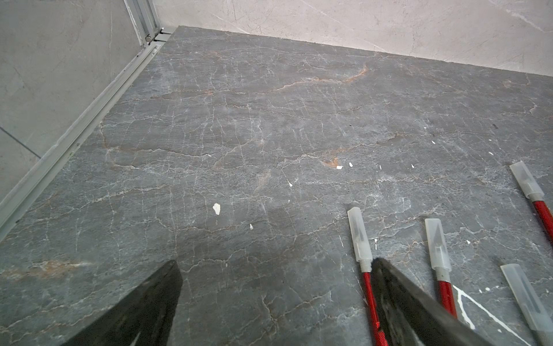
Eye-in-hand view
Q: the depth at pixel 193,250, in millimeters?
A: Roughly 148 mm
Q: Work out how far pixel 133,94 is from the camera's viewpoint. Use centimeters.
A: Roughly 24.1 cm
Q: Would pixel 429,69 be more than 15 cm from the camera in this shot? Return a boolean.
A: True
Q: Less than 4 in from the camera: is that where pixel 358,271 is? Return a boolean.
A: False
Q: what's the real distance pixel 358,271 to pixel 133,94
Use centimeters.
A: Roughly 30.4 cm
